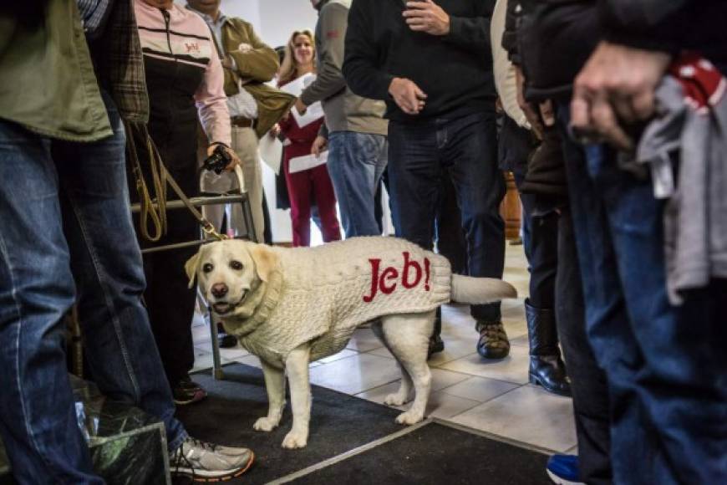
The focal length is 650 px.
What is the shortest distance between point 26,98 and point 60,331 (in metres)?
0.42

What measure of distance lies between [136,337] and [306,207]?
2.63 meters

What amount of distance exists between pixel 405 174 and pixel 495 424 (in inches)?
39.6

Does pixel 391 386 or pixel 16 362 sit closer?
pixel 16 362

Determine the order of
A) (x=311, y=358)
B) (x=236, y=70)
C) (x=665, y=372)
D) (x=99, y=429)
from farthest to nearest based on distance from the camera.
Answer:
(x=236, y=70)
(x=311, y=358)
(x=99, y=429)
(x=665, y=372)

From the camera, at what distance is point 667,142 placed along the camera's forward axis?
26.8 inches

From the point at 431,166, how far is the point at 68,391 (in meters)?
1.61

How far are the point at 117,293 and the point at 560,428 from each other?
1.25 meters

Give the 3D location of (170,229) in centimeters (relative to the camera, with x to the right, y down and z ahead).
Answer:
(-67, -4, 227)

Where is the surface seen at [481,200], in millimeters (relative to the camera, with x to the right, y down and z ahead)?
(434, -155, 2402)

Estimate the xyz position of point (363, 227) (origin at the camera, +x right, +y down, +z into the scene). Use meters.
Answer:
(0.00, -0.08, 3.23)

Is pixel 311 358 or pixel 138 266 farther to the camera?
pixel 311 358

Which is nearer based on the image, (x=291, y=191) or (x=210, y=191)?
(x=210, y=191)

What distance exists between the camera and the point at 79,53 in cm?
125

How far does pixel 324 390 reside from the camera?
96.0 inches

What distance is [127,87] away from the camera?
154 centimetres

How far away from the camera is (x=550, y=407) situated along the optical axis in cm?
204

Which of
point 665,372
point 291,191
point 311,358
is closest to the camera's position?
point 665,372

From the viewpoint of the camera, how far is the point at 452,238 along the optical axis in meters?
3.41

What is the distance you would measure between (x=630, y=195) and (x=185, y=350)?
1888 mm

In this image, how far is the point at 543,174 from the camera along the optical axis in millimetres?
1098

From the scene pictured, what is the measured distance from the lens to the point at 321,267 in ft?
6.56

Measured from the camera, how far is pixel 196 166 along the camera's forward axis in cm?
243
